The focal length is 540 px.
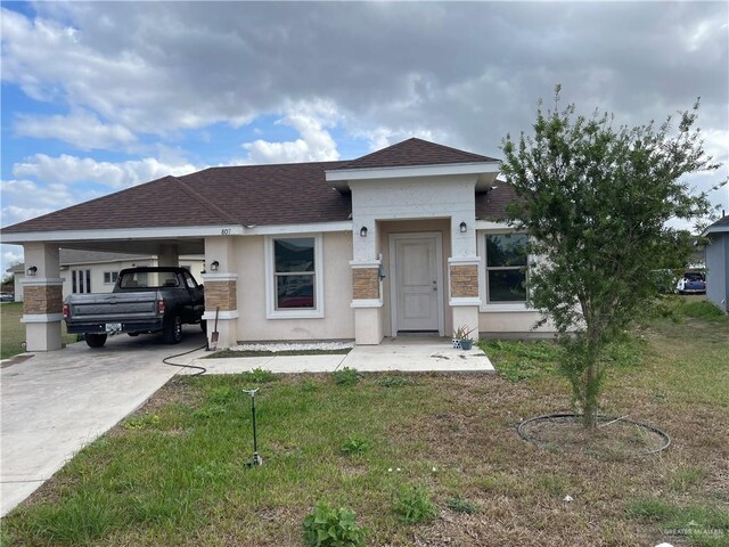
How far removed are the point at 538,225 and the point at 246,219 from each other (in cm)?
789

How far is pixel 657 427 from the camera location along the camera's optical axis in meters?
5.37

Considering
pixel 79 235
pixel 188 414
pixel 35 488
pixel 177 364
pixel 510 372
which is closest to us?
pixel 35 488

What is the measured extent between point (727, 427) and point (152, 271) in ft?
38.3

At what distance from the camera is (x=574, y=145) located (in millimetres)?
4852

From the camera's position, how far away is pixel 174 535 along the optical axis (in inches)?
138

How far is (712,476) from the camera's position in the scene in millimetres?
4180

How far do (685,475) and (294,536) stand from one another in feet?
9.83

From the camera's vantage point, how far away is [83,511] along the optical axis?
3.77 m

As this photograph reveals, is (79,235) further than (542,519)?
Yes

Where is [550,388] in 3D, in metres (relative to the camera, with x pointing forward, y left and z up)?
(7.07, -2.44, -1.50)

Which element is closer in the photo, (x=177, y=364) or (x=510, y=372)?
(x=510, y=372)

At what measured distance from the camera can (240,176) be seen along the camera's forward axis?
14242 millimetres

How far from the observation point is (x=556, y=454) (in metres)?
4.72

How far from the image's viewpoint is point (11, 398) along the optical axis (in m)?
7.49

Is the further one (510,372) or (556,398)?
(510,372)

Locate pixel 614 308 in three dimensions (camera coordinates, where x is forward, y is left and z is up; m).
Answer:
(4.89, -2.26, -0.31)

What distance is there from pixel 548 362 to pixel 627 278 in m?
4.28

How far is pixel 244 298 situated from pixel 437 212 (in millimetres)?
4562

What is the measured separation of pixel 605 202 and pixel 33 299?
1164 cm

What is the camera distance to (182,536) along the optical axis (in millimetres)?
3479

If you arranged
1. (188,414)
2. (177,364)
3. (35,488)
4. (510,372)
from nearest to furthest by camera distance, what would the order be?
(35,488) → (188,414) → (510,372) → (177,364)

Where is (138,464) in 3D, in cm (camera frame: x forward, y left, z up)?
(472, 198, -167)
